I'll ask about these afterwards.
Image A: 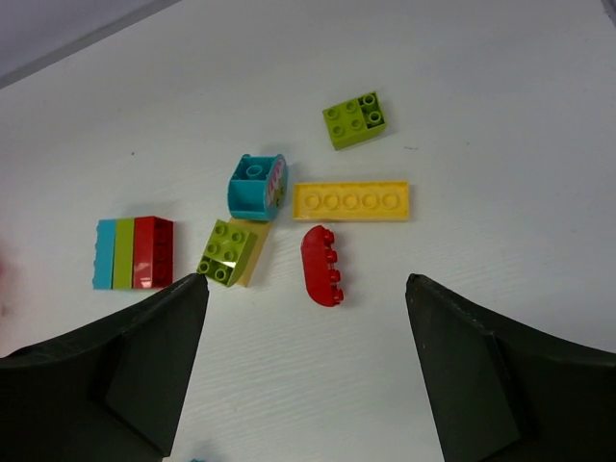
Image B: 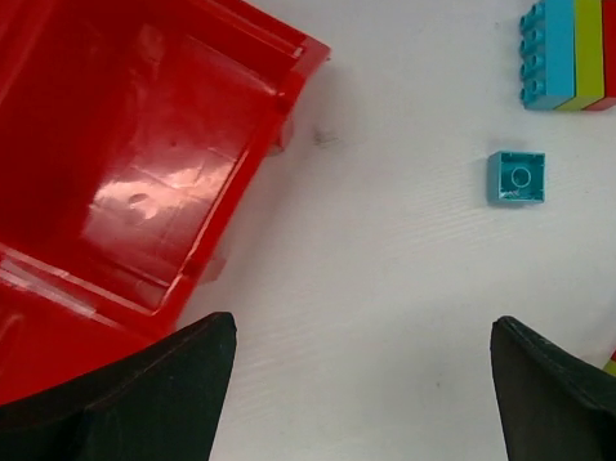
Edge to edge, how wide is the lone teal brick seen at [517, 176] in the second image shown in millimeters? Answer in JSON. {"estimate_mm": 36}
